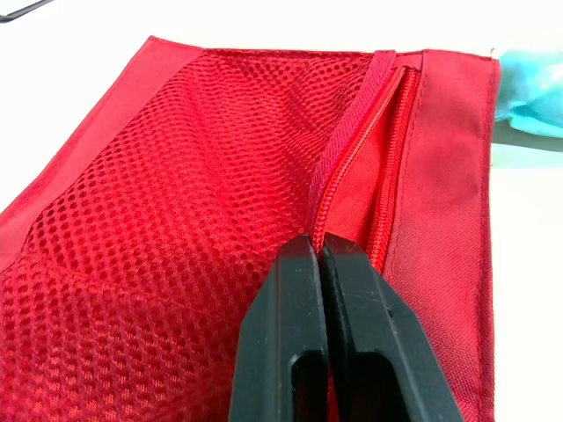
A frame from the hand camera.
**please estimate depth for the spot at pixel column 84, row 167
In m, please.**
0.144 meters

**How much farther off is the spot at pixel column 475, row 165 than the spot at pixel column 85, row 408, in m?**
0.030 meters

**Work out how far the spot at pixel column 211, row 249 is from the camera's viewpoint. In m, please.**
0.111 meters

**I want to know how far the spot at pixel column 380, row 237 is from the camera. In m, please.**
0.105 meters

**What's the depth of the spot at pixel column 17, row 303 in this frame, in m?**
0.110 meters

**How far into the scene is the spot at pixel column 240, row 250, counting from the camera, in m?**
0.110 meters

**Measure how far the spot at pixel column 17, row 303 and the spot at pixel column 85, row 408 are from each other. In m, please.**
0.044 meters

